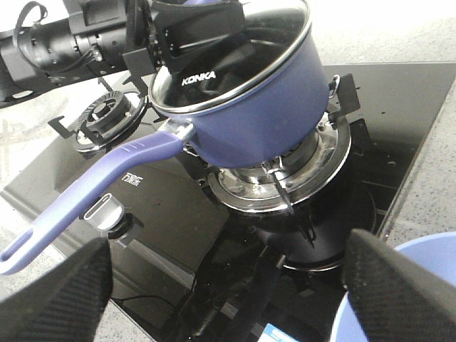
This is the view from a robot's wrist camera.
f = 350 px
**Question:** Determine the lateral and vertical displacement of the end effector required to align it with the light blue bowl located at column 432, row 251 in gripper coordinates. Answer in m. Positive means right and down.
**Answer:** (+0.122, +0.053)

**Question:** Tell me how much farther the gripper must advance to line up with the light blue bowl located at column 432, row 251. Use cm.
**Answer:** 8.0

